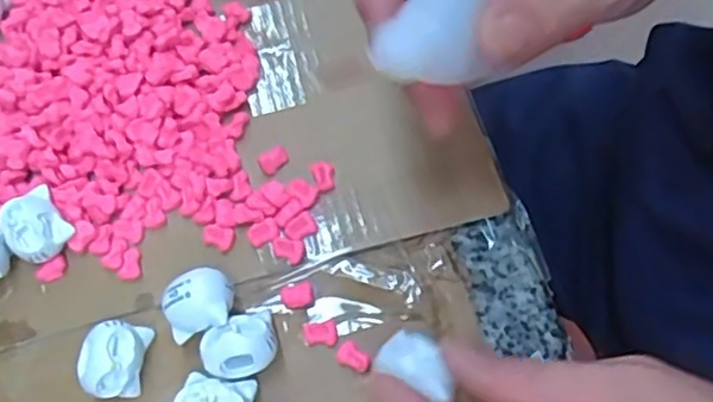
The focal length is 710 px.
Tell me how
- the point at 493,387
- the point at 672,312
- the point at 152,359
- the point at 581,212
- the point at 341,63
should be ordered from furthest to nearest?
1. the point at 581,212
2. the point at 672,312
3. the point at 341,63
4. the point at 152,359
5. the point at 493,387

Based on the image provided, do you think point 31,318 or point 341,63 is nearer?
point 31,318

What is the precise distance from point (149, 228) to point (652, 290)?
26.1 centimetres

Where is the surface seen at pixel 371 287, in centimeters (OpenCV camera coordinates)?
(0.6, 3.2, 26.4)

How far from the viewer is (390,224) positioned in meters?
0.270

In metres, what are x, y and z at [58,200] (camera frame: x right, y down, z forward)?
(-0.115, 0.000, 0.275)

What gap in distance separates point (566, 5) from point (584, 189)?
9.50 inches

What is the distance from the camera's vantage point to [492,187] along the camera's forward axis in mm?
272

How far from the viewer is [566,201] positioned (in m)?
0.440

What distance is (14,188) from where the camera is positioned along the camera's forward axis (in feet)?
0.915

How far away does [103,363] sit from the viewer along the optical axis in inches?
9.43

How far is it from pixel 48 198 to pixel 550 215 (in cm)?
30.1

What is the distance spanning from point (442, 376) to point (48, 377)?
148mm

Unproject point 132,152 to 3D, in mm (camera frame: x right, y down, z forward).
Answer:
(-89, -19, 281)

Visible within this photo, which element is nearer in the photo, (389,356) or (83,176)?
(389,356)

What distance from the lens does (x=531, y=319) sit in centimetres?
26.3

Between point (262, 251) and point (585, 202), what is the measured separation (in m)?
0.237

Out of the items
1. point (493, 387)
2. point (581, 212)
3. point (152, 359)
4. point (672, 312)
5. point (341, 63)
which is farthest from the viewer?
point (581, 212)

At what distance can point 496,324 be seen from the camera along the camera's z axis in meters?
0.263

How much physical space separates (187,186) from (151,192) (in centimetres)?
1.5

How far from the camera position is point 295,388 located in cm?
25.2

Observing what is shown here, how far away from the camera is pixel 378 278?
10.44 inches

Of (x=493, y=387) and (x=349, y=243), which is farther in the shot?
(x=349, y=243)
